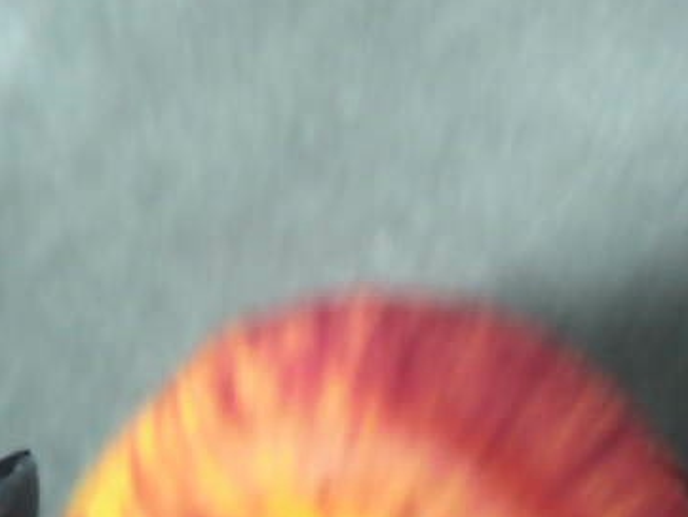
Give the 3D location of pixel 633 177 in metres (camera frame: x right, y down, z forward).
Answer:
(0.049, -0.014, 0.145)

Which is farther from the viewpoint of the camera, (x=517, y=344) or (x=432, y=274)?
(x=432, y=274)

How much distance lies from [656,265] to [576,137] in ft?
0.086

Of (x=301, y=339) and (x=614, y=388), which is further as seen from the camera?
(x=614, y=388)

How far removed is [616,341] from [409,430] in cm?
7.4

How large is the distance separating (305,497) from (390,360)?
1.4 centimetres

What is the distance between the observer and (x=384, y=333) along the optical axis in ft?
0.260

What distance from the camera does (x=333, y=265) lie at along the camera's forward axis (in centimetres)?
14.8

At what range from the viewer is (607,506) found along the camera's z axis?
0.238ft

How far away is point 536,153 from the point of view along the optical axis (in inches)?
5.88

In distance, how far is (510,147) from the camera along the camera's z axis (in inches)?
5.92

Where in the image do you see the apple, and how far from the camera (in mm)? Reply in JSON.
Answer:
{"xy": [386, 504], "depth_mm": 72}

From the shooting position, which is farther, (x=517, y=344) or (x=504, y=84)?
(x=504, y=84)

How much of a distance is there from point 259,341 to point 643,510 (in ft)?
0.123

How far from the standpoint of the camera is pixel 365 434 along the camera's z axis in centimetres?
7.4

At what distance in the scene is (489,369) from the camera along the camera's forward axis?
7.7cm

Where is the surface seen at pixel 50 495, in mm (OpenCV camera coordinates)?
(-49, 39, 141)

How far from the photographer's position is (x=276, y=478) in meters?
0.074
